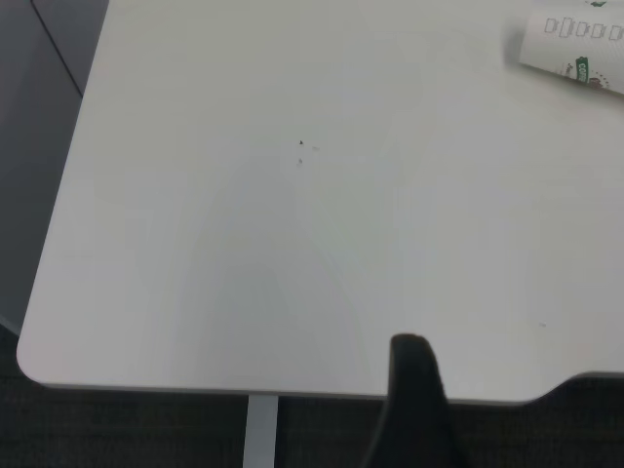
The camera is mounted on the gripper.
Please report the distance between the lens and the pale table leg at pixel <260, 432>. No need to be exact. Answer in a sentence.
Seen from the camera, the pale table leg at pixel <260, 432> lies at a depth of 46 inches.
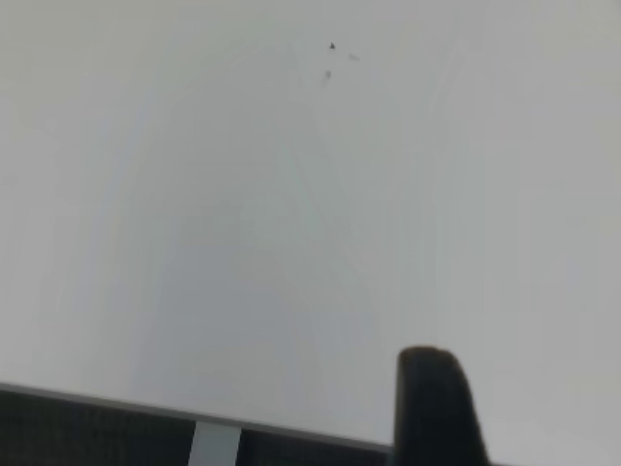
Please report the distance between the lens and point <207, 79>. No need to be exact. Answer in a sentence.
Seen from the camera, point <207, 79> lies at a depth of 22 inches.
